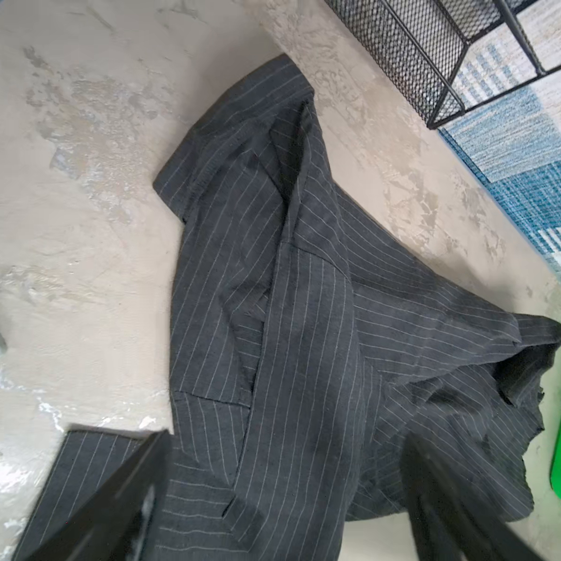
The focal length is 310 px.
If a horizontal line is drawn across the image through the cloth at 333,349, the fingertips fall below it.
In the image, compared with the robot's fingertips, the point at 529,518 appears lower.
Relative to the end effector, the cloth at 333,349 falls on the right.
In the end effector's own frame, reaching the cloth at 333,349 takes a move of 2.0 inches to the right, 4.7 inches down and 7.4 inches forward.
